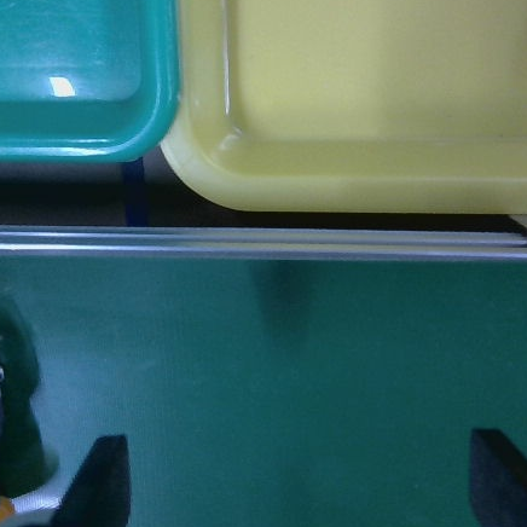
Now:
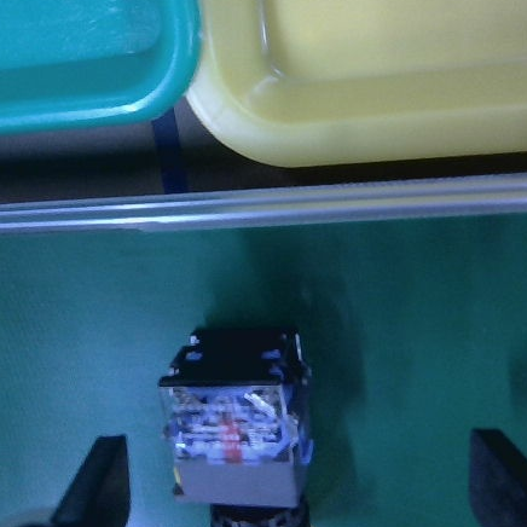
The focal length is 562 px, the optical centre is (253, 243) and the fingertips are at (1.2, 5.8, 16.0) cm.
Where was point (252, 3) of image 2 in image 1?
[220, 72]
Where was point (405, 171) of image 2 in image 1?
[334, 220]
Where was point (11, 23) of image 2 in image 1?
[1, 63]
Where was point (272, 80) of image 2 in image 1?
[233, 137]
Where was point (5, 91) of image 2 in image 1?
out of view
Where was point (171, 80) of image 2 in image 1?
[149, 131]
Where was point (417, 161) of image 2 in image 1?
[344, 214]
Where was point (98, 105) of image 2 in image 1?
[77, 144]
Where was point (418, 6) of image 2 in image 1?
[353, 90]
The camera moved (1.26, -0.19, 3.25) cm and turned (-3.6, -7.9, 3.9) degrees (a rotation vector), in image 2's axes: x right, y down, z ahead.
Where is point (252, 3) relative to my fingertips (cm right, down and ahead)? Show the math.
Same point in image 1: (220, 72)
Lens distortion: small
Without the rotation = (220, 72) rotated by (3.6, 7.9, -3.9) degrees = (285, 33)
Shift in x = 285 − 252 = 33 px
Pixels from centre = 285 − 253 = 32 px
Depth = (focal length × move right − pixels from centre × move ahead) ÷ shift = (562 × 1.26 − 32 × 3.25) ÷ 33 = (708.12 − 104) ÷ 33 = 604.12 ÷ 33 = 18.3 cm
Right of the camera = (x − centre x) × depth ÷ focal length = (252 − 253) × 18.3 ÷ 562 = 0.0 cm
Down from the camera = (y − centre y) × depth ÷ focal length = (3 − 243) × 18.3 ÷ 562 = -7.8 cm
From the fingertips = (right, down, depth) − fingertips = (0.0, -7.8, 18.3) − (1.2, 5.8, 16.0) = (-1.2, -13.6, 2.3) cm
Would the fingertips close on that exact spot? no
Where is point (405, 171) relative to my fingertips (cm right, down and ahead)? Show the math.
Same point in image 1: (334, 220)
Lens distortion: small
Without the rotation = (334, 220) rotated by (3.6, 7.9, -3.9) degrees = (413, 175)
Shift in x = 413 − 405 = 8 px, too small to triangulate
Depth by eye ≈ 18.3 cm
Right of the camera = (x − centre x) × depth ÷ focal length = (405 − 253) × 18.3 ÷ 562 = 4.9 cm
Down from the camera = (y − centre y) × depth ÷ focal length = (171 − 243) × 18.3 ÷ 562 = -2.3 cm
From the fingertips = (right, down, depth) − fingertips = (4.9, -2.3, 18.3) − (1.2, 5.8, 16.0) = (3.7, -8.1, 2.3) cm
Would the fingertips close on that exact spot? no
